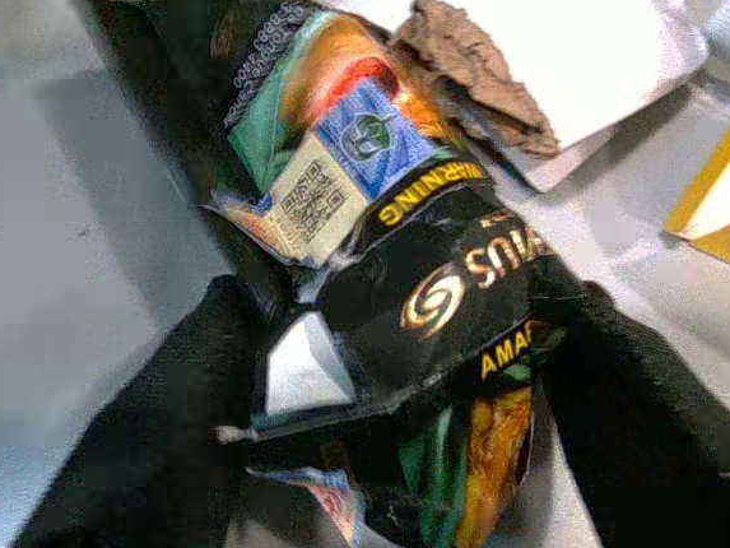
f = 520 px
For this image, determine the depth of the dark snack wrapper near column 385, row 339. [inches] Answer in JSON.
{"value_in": 2.8}

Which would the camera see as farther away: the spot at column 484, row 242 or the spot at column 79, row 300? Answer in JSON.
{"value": "spot at column 79, row 300"}

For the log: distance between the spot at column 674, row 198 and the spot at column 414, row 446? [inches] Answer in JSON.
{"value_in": 3.7}

